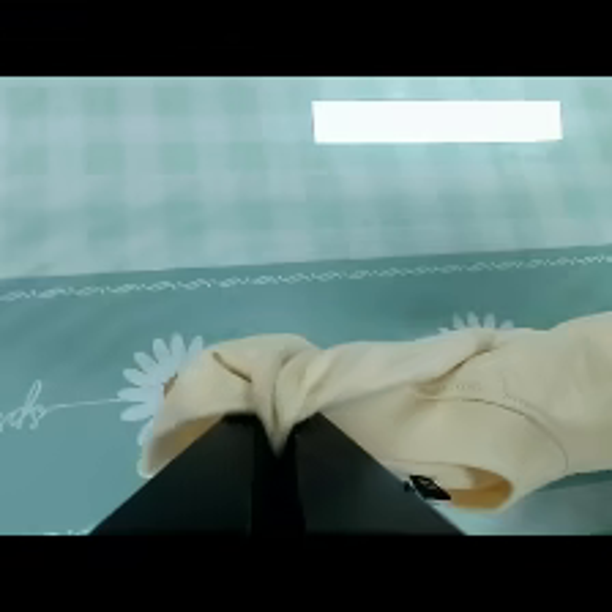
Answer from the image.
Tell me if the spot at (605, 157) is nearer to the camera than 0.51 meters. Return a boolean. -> false
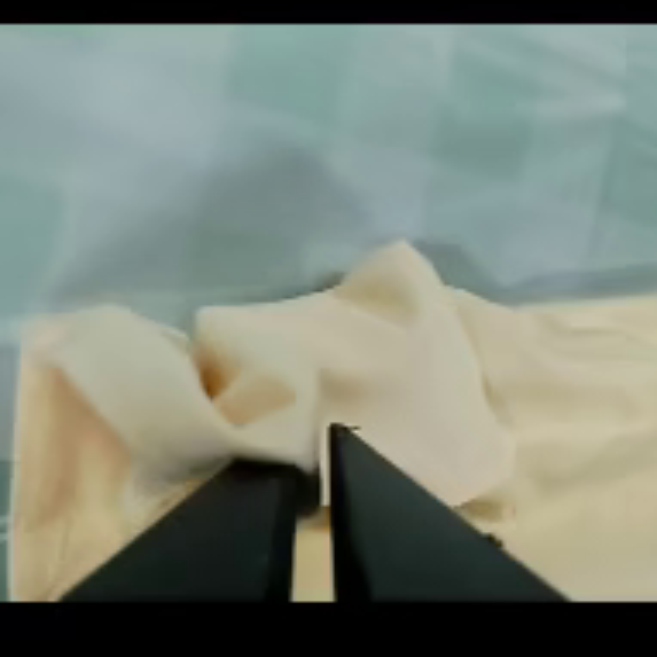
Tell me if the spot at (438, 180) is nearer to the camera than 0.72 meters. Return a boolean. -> true
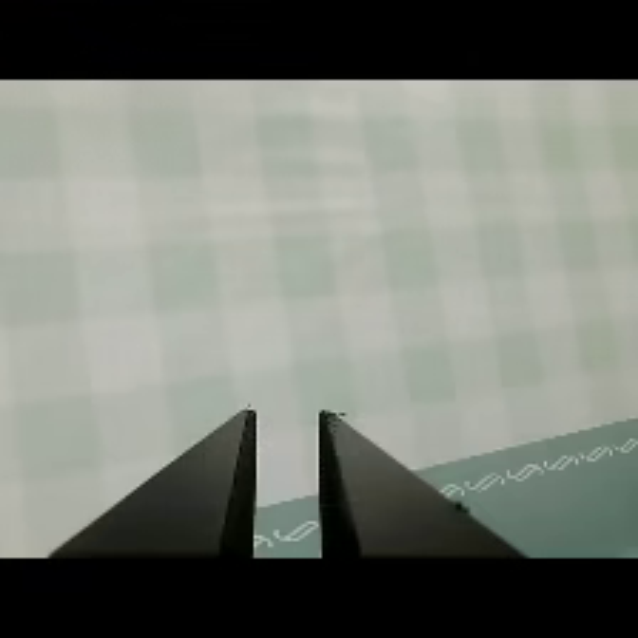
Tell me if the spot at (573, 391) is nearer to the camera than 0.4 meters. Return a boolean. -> false
